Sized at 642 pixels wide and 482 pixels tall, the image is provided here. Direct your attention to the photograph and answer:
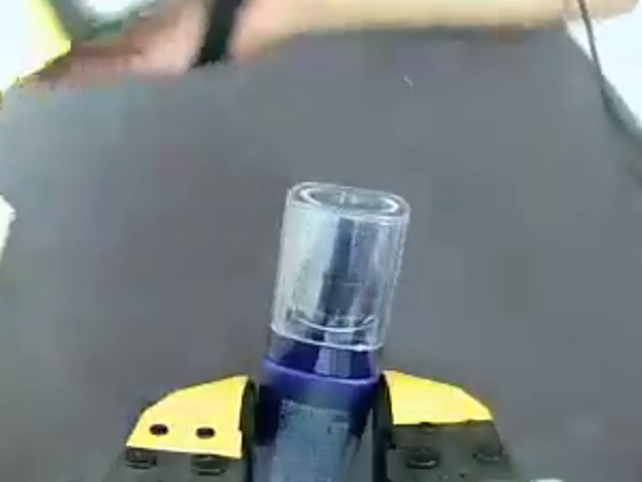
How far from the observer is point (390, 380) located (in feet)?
0.332

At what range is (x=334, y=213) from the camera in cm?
8.9

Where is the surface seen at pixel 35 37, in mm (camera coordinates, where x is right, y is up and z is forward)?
(-88, 60, 108)

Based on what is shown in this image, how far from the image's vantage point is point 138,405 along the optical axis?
0.618 ft

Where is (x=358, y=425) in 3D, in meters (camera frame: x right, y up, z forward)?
(0.009, -0.043, 0.099)

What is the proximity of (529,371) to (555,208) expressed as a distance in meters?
0.078

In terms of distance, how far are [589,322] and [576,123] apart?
0.113m

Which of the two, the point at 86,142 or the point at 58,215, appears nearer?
the point at 58,215

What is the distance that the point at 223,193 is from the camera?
0.245m

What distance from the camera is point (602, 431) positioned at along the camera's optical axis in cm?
13.8

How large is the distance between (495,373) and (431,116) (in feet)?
0.468

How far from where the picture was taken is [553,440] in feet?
0.469

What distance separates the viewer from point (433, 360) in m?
0.173

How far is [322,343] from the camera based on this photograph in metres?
0.094

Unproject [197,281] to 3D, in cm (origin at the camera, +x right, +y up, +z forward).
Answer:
(-6.0, -2.1, 21.8)

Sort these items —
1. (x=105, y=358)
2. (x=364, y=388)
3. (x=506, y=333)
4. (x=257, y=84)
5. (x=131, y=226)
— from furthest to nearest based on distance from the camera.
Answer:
(x=257, y=84) > (x=131, y=226) > (x=105, y=358) > (x=506, y=333) > (x=364, y=388)

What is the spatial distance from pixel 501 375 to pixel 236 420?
116mm

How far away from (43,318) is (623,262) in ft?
0.990

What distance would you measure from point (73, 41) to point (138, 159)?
166 mm

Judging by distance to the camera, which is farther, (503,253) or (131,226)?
(131,226)

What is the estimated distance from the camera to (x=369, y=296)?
9.3cm

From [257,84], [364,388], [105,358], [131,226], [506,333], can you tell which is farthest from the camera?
[257,84]

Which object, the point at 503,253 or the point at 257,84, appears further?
the point at 257,84
